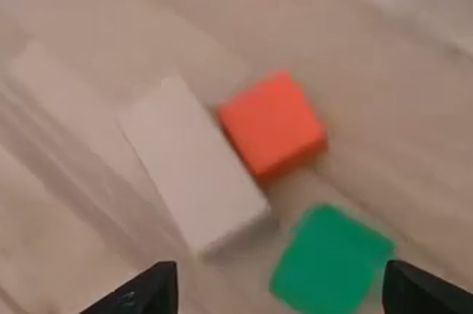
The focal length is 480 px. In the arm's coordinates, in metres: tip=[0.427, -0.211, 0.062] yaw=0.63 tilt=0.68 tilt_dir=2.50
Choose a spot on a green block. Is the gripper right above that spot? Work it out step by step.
Green block: pixel (338, 253)
Spot straight below the gripper: (300, 306)
Offset right in the image: about 0.013 m
Offset up in the image: about 0.016 m
Image right, in the arm's axes = (cos(yaw), sin(yaw)) = (cos(0.63), sin(0.63)) = (0.808, 0.589)
Image up, in the arm's axes = (-sin(yaw), cos(yaw)) = (-0.589, 0.808)
Move = offset right * image right + offset up * image up = 0.013 * (0.808, 0.589) + 0.016 * (-0.589, 0.808) = (0.001, 0.021) m
Target = tip + move = (0.427, -0.211) + (0.001, 0.021) = (0.428, -0.190) m
Distance to move = sqrt(0.001^2 + 0.021^2) = 0.021 m
Lined up (within 0.02 m)? 0.021 >= 0.02, so no
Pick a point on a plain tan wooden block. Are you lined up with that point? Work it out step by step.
Plain tan wooden block: pixel (210, 194)
Spot straight below the gripper: (300, 306)
Offset right in the image: about -0.025 m
Offset up in the image: about 0.034 m
Image right, in the arm's axes = (cos(yaw), sin(yaw)) = (cos(0.63), sin(0.63)) = (0.808, 0.589)
Image up, in the arm's axes = (-sin(yaw), cos(yaw)) = (-0.589, 0.808)
Move = offset right * image right + offset up * image up = -0.025 * (0.808, 0.589) + 0.034 * (-0.589, 0.808) = (-0.040, 0.013) m
Target = tip + move = (0.427, -0.211) + (-0.040, 0.013) = (0.387, -0.198) m
Distance to move = sqrt((-0.040)^2 + 0.013^2) = 0.042 m
Lined up (within 0.02 m)? 0.042 >= 0.02, so no
